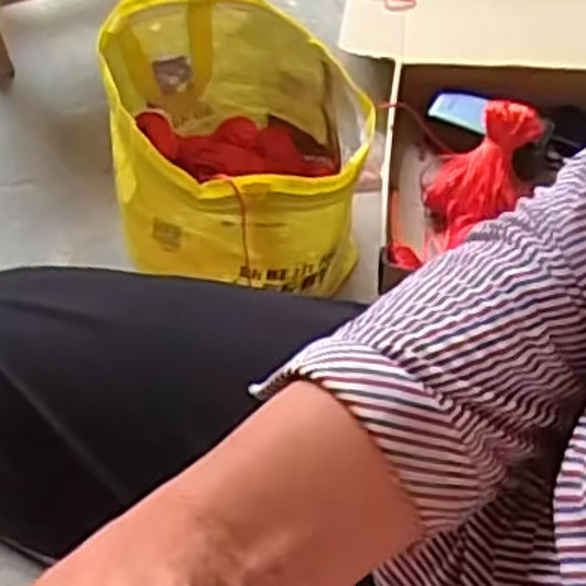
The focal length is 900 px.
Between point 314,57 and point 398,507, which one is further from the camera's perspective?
point 314,57

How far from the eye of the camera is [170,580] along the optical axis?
0.795 ft

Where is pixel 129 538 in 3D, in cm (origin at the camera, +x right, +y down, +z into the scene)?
(-4.6, 6.9, 25.2)

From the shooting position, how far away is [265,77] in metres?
0.884

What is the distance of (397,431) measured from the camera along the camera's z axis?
0.306m

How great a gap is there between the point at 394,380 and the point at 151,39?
625 millimetres

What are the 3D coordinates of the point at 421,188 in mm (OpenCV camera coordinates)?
(137, -113, 968)

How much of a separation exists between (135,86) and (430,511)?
24.60 inches

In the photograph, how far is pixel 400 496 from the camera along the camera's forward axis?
0.310 metres

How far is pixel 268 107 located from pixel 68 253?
26.4cm

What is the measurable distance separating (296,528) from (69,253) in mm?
720

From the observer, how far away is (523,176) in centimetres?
94.7

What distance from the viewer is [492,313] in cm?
33.2

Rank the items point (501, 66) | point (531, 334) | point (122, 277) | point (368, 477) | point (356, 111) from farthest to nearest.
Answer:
point (501, 66), point (356, 111), point (122, 277), point (531, 334), point (368, 477)

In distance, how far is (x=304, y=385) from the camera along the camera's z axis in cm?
31.2

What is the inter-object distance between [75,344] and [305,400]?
0.198 meters

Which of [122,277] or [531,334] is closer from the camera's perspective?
[531,334]

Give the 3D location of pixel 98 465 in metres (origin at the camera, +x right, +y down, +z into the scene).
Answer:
(-0.097, 0.086, 0.446)

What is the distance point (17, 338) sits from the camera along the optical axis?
18.48 inches

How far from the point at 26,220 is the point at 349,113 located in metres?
0.417

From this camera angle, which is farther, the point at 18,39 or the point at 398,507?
the point at 18,39

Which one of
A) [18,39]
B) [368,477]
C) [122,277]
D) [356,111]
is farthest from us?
[18,39]

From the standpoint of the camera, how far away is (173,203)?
2.384ft
